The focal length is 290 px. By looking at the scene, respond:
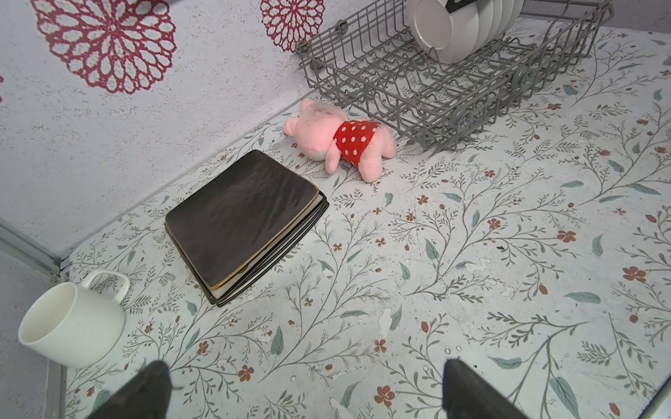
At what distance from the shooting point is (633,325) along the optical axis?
0.982 feet

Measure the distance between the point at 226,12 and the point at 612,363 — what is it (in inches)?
30.03

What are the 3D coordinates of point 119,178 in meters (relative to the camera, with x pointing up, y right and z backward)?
(0.064, -0.478, -0.589)

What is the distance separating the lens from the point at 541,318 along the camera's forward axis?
315mm

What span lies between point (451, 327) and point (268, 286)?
239 mm

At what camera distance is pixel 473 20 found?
0.553 metres

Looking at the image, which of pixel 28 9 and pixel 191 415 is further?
pixel 28 9

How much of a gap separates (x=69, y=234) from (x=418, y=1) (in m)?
0.872

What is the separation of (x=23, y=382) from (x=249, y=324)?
1.237 ft

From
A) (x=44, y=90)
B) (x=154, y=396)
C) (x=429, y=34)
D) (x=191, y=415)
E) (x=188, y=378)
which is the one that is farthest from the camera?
(x=429, y=34)

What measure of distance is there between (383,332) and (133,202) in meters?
0.623

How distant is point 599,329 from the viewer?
0.302 meters

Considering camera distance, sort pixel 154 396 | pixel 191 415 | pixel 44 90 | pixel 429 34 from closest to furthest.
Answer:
pixel 154 396, pixel 191 415, pixel 44 90, pixel 429 34

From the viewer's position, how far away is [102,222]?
607 millimetres

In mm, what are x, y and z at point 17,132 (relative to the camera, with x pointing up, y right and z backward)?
(128, -565, -453)

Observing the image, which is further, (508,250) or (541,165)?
(541,165)

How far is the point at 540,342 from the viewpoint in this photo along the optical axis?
0.993ft

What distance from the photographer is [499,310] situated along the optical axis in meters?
0.327

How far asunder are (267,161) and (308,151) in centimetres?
7.5

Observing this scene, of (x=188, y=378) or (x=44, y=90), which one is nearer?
(x=188, y=378)

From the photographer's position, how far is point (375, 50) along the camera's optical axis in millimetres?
781

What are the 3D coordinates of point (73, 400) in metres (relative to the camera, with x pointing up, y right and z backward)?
(-0.244, -0.356, -0.350)

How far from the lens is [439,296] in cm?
34.7
